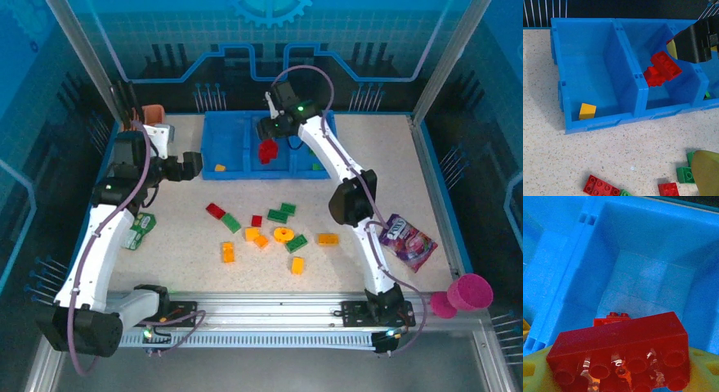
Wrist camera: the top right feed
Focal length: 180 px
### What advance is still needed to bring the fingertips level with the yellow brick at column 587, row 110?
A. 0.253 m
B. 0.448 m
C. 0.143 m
A.

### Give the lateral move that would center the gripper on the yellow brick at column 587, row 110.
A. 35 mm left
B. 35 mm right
A.

